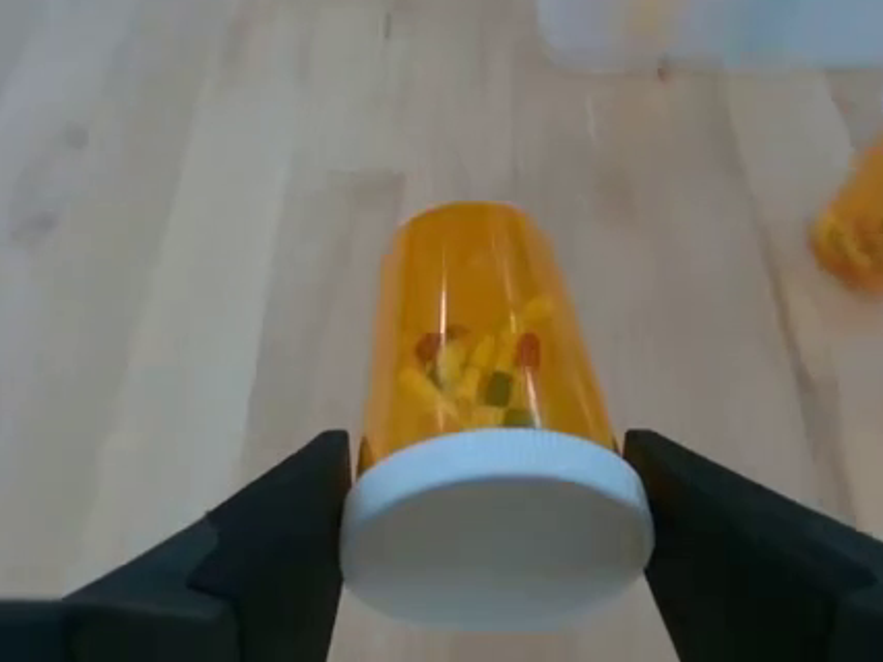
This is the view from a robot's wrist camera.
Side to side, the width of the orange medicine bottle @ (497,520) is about 3.7 cm.
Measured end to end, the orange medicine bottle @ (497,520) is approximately 7.0 cm.
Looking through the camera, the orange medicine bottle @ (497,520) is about 8.6 cm away.
